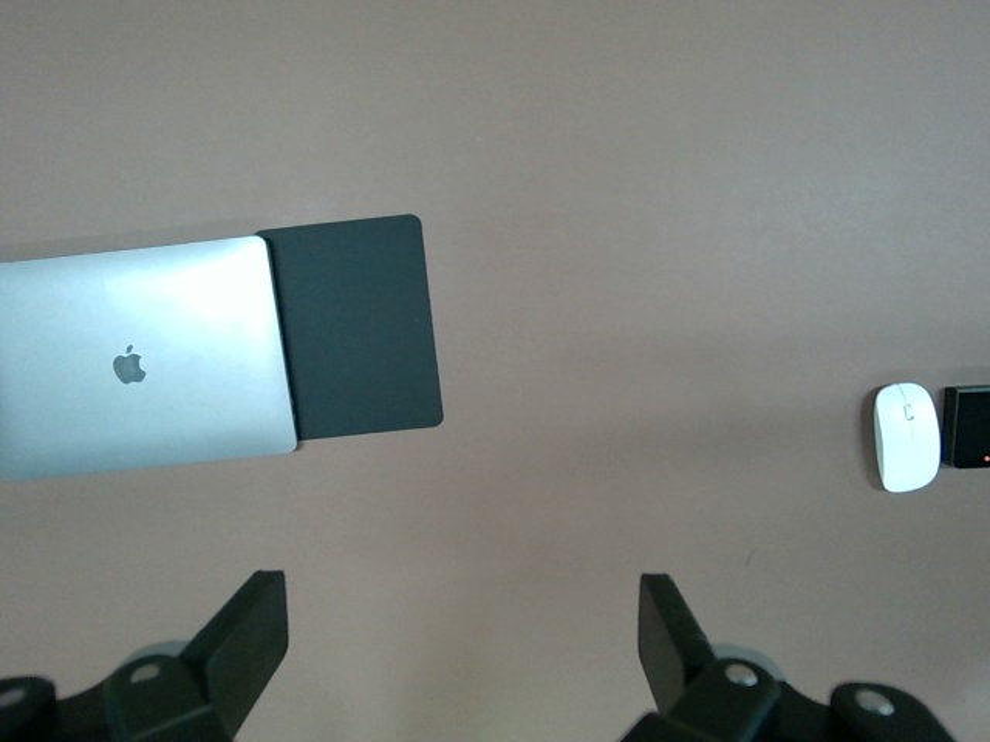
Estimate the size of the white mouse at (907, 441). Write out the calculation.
Actual size ≈ 11.1 cm
Edges: (904, 383), (911, 491)
Apparent size = √((911 - 904)² + (491 - 383)²) = 108 px
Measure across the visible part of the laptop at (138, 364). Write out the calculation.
Actual size ≈ 20.9 cm
Edges: (126, 251), (149, 466)
Apparent size = √((149 - 126)² + (466 - 251)²) = 216 px
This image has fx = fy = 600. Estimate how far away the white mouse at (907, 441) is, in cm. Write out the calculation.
Depth = focal length · actual size / apparent size = 600 · 11.1 / 108 = 61.7 cm
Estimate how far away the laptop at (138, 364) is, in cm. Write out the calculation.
Depth = focal length · actual size / apparent size = 600 · 20.9 / 216 = 58.1 cm
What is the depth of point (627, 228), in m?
0.578
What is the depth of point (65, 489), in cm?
60.0
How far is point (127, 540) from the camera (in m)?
0.609
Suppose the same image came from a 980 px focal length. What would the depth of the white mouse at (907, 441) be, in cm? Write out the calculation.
Depth = focal length · actual size / apparent size = 980 · 11.1 / 108 = 100.7 cm
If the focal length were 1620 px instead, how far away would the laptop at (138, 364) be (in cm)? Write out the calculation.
Depth = focal length · actual size / apparent size = 1620 · 20.9 / 216 = 156.8 cm
